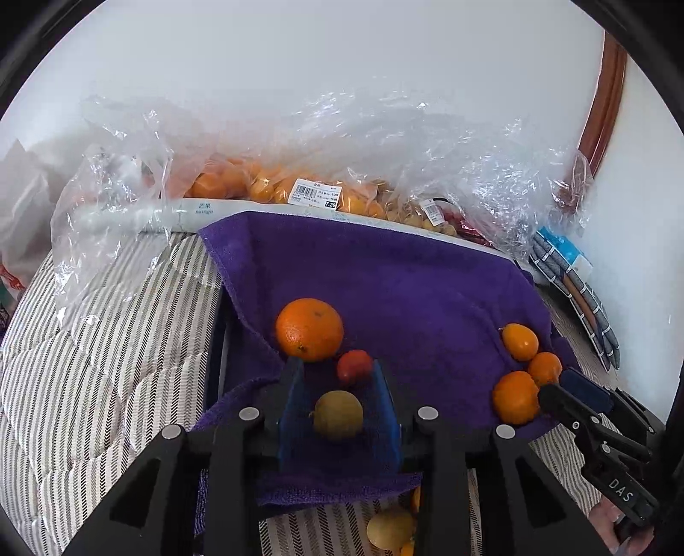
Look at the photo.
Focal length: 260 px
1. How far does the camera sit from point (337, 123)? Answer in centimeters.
I'd say 29.0 centimeters.
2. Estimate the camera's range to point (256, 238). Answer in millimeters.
Close to 197 millimeters.
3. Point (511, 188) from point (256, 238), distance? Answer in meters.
0.343 meters
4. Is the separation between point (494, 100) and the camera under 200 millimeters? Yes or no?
no
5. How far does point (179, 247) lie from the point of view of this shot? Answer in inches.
About 8.3 inches.
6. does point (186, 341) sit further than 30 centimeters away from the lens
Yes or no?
no
